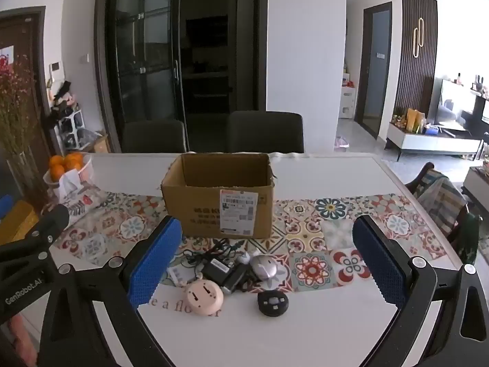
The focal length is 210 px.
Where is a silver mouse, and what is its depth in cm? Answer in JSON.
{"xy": [264, 266], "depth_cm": 37.6}
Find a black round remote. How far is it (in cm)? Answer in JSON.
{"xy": [272, 302], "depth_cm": 30.8}
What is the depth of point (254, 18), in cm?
143.6
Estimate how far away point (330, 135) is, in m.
1.77
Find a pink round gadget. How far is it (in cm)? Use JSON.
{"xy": [205, 296], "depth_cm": 30.5}
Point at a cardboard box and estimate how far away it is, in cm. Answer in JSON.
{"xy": [245, 175], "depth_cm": 54.5}
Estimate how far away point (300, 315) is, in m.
0.30
